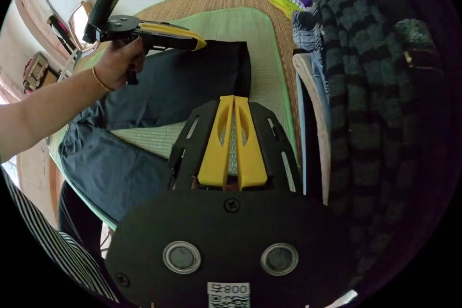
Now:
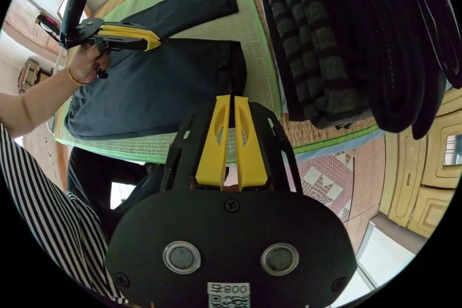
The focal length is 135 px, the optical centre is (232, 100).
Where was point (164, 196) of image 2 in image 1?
on the gripper
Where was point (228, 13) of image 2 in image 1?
hidden
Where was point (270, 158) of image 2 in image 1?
on the gripper
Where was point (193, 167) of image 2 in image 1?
on the gripper
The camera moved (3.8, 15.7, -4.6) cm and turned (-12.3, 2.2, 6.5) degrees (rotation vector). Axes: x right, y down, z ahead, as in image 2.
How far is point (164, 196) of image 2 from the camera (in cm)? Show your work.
In image 1: it moves with the camera, so can't triangulate
Estimated depth ~ 4.4 cm
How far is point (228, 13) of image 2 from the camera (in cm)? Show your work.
In image 1: hidden, so can't triangulate
Estimated depth ~ 27.0 cm
